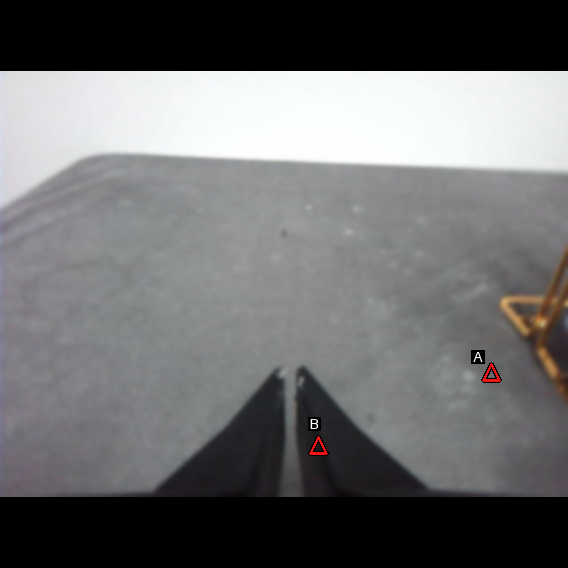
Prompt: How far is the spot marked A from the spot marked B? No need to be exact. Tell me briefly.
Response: Looks like 26 centimeters.

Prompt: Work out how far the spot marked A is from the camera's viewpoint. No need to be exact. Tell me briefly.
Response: Its depth is about 30 centimeters.

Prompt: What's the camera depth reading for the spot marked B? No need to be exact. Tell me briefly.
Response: About 8 centimeters from the camera.

